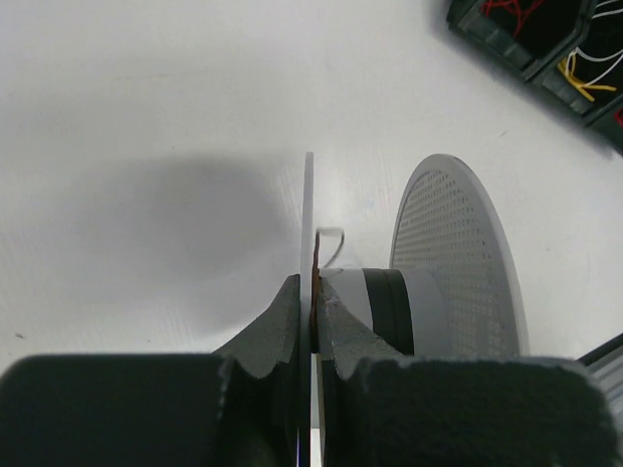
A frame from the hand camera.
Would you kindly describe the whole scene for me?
A dark two-fingered gripper reaches over a pale, lightly marked surface, next to a white and black object with a round, perforated face. Dark bins holding red, white and yellow cords or wires are in the upper right corner. A soft shadow falls on the surface to the left.

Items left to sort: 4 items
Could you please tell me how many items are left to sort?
4 items are left.

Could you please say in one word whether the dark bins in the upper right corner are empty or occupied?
Occupied

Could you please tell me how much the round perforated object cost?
I'm sorry, but its price can't be told from a photo.

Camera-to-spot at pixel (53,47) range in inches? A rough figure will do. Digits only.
11

